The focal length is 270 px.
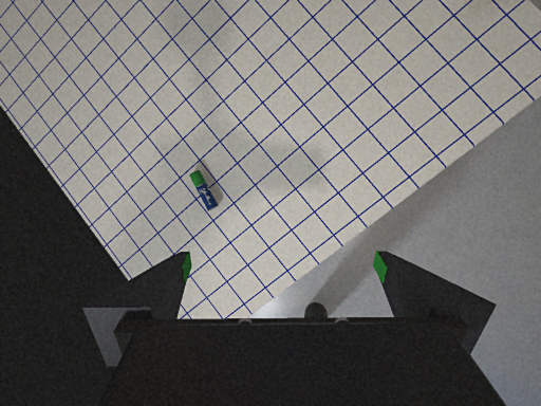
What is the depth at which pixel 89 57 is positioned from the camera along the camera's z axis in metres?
0.36

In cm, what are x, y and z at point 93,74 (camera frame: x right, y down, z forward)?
(-23.8, -17.2, 36.5)

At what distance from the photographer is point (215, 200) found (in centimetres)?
33.3

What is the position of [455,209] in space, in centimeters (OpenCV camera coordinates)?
(68.5, 2.5, 100.4)

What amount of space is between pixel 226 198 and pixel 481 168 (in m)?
1.05

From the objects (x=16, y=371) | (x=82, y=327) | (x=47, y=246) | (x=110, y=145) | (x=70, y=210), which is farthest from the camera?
(x=70, y=210)

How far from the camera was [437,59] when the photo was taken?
0.961ft

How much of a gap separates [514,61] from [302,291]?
0.98m

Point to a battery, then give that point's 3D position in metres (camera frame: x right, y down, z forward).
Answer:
(203, 190), at (-0.081, -0.015, 0.329)

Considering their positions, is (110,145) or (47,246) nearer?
(110,145)

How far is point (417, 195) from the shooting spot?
102.4 cm

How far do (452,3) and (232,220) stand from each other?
0.34 m

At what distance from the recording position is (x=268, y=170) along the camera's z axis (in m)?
0.33

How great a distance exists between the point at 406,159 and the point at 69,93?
44.4cm

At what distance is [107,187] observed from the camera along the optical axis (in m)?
0.37

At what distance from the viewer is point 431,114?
296mm

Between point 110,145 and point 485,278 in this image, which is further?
point 485,278

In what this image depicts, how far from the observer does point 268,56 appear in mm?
324
